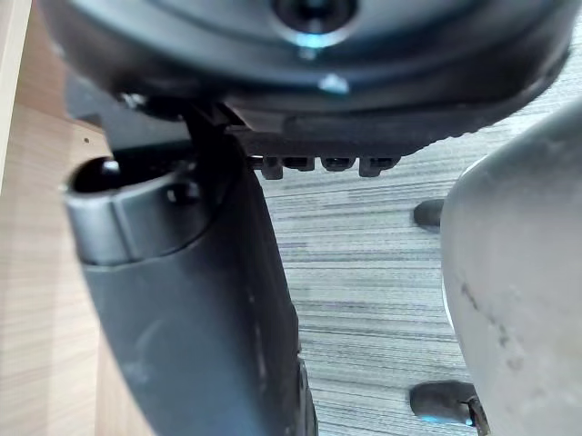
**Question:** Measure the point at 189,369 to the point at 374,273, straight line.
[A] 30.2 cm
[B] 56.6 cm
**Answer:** [B] 56.6 cm

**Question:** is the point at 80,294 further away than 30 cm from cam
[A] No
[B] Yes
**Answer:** [B] Yes

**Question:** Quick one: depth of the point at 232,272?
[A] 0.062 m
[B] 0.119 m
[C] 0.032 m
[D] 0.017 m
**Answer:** [A] 0.062 m

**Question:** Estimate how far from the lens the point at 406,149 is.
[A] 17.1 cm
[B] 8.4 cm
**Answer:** [B] 8.4 cm

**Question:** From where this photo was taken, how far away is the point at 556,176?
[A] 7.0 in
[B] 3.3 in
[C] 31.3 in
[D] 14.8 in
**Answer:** [B] 3.3 in

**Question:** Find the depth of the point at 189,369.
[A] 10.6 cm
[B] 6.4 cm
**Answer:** [B] 6.4 cm

